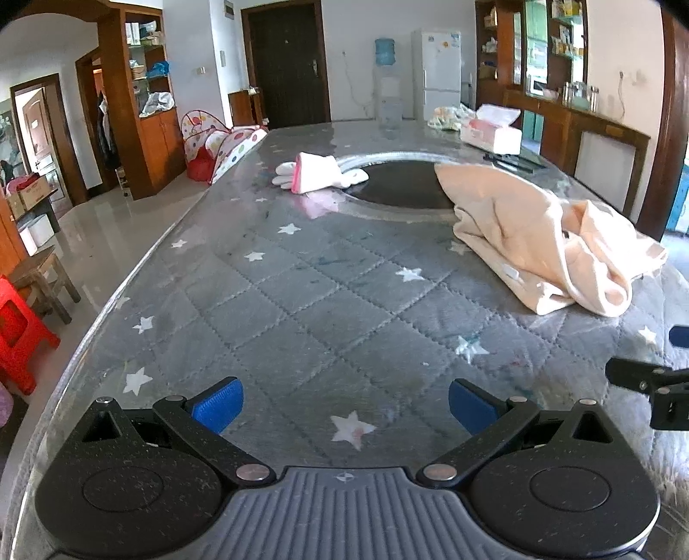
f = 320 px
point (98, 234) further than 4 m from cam No.
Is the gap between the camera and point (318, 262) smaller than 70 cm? Yes.
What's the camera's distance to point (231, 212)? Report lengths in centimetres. Approx. 40.5 cm.
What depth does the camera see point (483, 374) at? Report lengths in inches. Approx. 7.3 in.
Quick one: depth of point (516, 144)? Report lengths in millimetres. Approx. 563 mm.
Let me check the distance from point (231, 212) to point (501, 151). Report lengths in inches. Approx. 21.3 in.
